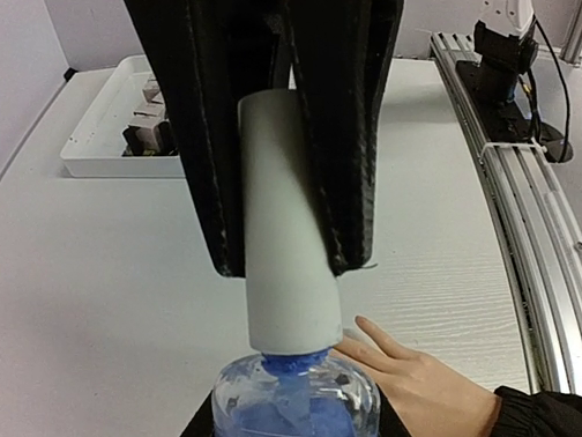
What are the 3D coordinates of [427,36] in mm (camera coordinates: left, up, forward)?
(-254, 336, 646)

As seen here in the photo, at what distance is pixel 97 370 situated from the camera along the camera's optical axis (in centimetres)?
33.4

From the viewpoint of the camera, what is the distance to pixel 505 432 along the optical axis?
0.230 meters

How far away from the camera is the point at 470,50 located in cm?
62.3

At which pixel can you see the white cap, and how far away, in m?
(285, 244), 0.062 m

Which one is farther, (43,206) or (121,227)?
(43,206)

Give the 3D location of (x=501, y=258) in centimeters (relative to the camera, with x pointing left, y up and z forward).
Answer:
(-22.9, -4.5, 38.6)

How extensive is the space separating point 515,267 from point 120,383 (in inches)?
16.76

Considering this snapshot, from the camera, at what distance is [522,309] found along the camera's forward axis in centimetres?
35.2

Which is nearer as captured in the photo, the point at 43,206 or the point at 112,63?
the point at 43,206

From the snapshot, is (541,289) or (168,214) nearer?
(541,289)

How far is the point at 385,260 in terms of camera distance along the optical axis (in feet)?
1.298

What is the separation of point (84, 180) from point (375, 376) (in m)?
0.442

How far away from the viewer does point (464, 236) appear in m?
0.407

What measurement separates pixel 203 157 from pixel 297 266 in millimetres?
24

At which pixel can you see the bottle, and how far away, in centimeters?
[296, 427], 5.9 centimeters

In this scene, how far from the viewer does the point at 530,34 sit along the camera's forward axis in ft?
1.343

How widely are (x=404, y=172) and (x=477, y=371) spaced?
0.827 ft

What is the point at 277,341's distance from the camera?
6.1cm
